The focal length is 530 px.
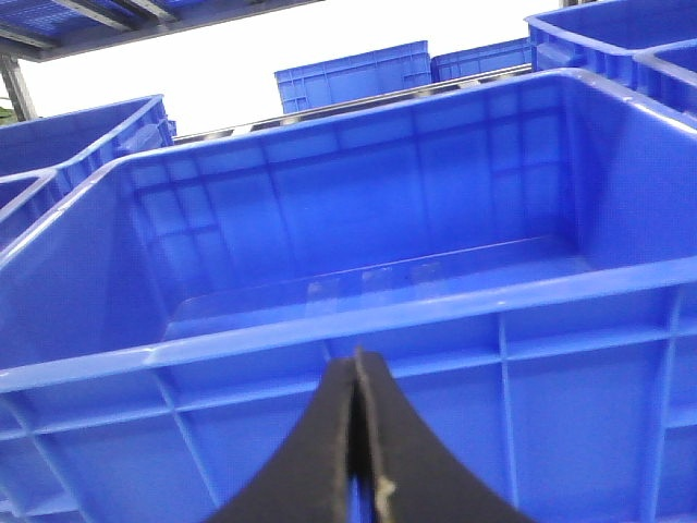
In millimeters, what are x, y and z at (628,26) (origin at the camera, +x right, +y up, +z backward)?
(370, 299, -721)

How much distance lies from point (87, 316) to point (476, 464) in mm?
296

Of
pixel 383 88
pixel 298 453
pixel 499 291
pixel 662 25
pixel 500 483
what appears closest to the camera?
pixel 298 453

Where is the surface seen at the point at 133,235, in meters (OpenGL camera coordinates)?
(-0.198, 0.013, -0.484)

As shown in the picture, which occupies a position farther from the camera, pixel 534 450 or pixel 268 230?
pixel 268 230

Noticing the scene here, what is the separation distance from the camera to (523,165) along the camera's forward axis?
482 mm

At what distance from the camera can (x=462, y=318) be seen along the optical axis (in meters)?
0.20

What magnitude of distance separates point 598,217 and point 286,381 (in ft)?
1.04

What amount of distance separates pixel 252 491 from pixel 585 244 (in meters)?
0.45

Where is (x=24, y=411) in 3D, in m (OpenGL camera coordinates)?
(-0.135, -0.066, -0.222)

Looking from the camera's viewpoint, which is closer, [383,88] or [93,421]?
[93,421]

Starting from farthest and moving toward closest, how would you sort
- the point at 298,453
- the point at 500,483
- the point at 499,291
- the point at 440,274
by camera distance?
the point at 440,274 → the point at 500,483 → the point at 499,291 → the point at 298,453

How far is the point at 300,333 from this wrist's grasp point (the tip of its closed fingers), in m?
0.09

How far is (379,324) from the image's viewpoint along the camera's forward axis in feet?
0.65

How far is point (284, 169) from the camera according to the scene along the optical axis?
1.588 feet

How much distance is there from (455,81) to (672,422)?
0.94m

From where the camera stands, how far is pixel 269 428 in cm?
22.9

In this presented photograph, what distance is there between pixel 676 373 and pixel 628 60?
13.18 inches

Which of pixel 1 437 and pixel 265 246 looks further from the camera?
pixel 265 246

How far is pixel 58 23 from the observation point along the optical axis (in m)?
1.67

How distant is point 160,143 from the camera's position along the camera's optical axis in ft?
2.34

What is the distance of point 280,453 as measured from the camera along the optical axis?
7.8 cm

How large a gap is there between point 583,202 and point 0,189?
1.702 feet

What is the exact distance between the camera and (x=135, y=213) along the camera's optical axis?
0.49m

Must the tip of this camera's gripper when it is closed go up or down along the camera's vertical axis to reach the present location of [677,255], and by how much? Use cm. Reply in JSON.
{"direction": "up", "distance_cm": 2.9}

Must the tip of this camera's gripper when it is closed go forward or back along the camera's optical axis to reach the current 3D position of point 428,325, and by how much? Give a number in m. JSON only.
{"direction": "forward", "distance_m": 0.086}

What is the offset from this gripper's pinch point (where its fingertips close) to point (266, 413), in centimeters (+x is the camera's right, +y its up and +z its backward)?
(-3.7, -3.7, -10.7)
